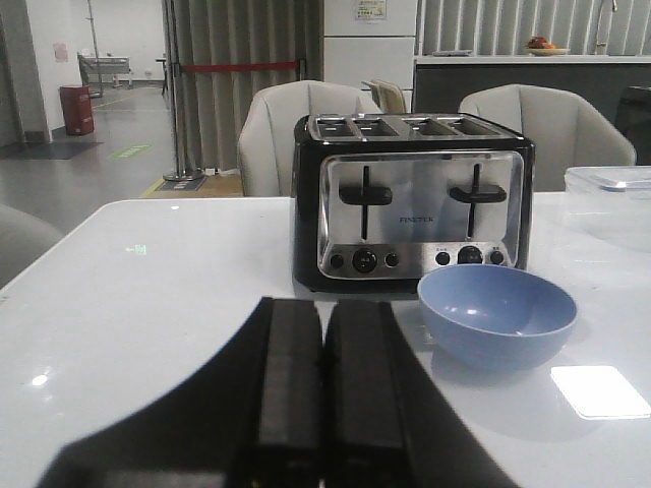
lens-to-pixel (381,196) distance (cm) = 50.8
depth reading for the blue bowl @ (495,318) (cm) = 49.3
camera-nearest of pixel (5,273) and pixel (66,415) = pixel (66,415)
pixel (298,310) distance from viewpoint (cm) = 11.0
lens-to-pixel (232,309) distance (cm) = 53.8
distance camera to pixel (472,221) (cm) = 53.6
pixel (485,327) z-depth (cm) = 48.8
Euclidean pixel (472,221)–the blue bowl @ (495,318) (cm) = 10.6
